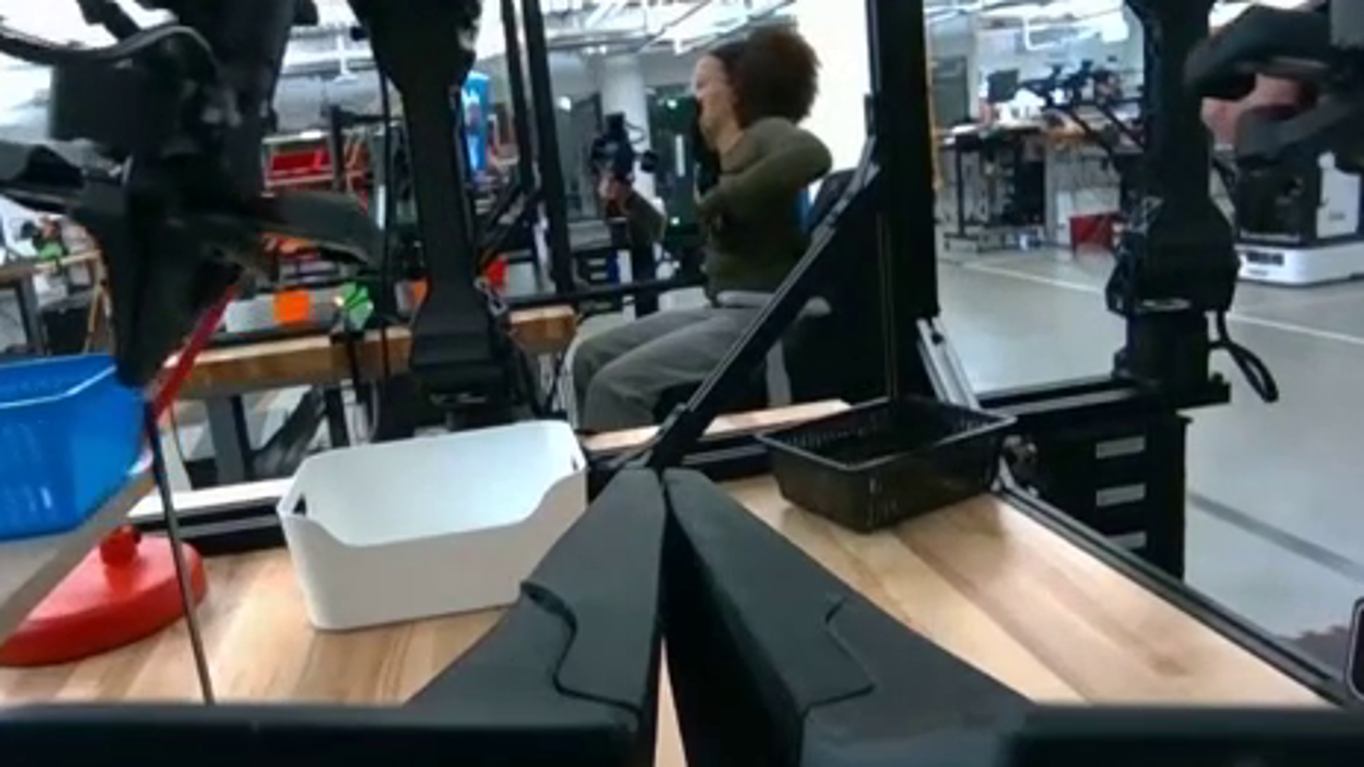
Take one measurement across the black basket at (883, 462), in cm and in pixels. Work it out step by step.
Actual size ≈ 17.1 cm
Opposite edges: (782, 493), (1013, 423)
Apparent size = √((1013 - 782)² + (493 - 423)²) = 241 px
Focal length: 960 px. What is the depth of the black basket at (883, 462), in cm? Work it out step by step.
Depth = focal length · actual size / apparent size = 960 · 17.1 / 241 = 68.1 cm
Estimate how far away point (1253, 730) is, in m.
0.04
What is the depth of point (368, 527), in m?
0.68
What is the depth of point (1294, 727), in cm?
3.5
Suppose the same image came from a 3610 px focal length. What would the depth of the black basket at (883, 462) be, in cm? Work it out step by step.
Depth = focal length · actual size / apparent size = 3610 · 17.1 / 241 = 256.1 cm
